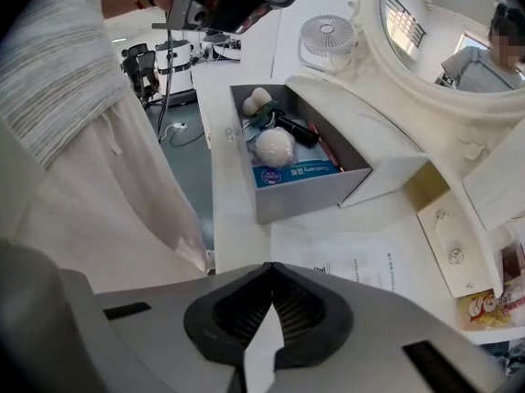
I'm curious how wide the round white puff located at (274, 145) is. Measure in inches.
around 1.8 inches
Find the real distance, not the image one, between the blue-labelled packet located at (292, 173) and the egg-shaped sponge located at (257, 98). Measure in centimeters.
around 15.7 centimeters
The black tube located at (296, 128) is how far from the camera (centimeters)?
around 19.5 centimeters
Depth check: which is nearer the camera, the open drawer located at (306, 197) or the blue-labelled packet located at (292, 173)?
the open drawer
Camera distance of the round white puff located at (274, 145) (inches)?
around 5.4 inches
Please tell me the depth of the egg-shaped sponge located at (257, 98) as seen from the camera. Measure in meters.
around 0.214 meters
